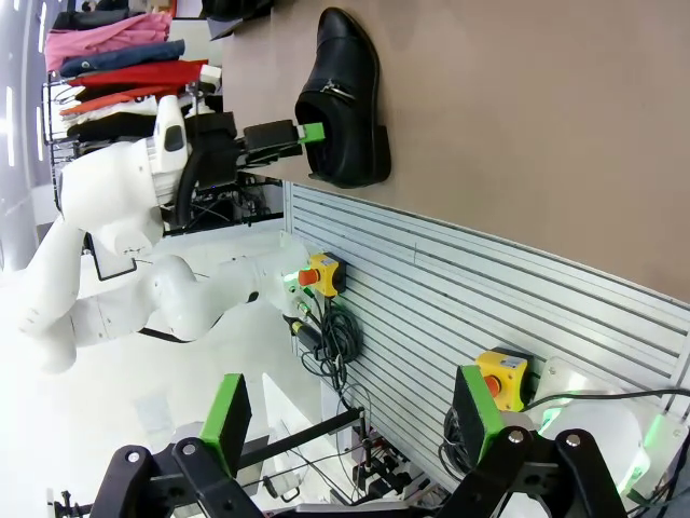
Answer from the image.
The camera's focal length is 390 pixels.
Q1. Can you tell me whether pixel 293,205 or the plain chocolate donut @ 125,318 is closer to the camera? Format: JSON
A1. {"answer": null}

